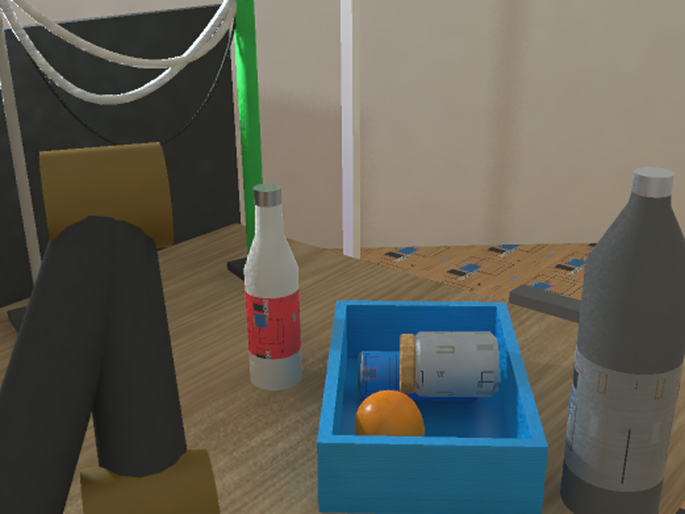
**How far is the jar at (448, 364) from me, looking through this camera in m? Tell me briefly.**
0.85m.

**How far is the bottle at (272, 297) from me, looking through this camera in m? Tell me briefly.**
0.93m.

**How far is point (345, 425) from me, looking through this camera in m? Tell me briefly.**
0.90m.

